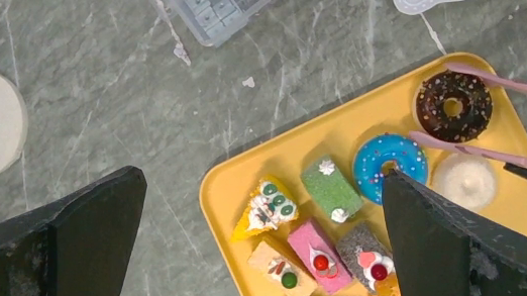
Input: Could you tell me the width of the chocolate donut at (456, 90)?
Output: 0.065 m
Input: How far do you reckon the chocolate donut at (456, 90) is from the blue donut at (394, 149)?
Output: 0.076 m
